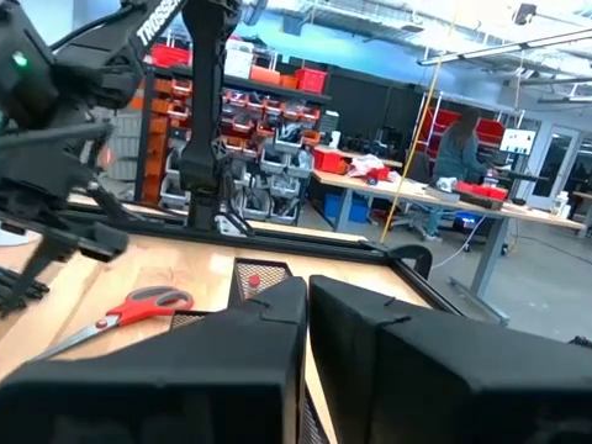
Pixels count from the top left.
- the surface at (544, 127) depth: 4.89 m
- Distance (the surface at (94, 102), the surface at (554, 402)): 0.42 m
- the surface at (544, 127) to the surface at (317, 20) straight line: 2.95 m
- the surface at (354, 174) distance to camera: 2.52 m
- line length the surface at (354, 174) to the surface at (375, 109): 2.05 m
- depth at the surface at (94, 102): 0.37 m
- camera range to the surface at (82, 114): 0.35 m
- distance from camera to the surface at (375, 109): 4.30 m
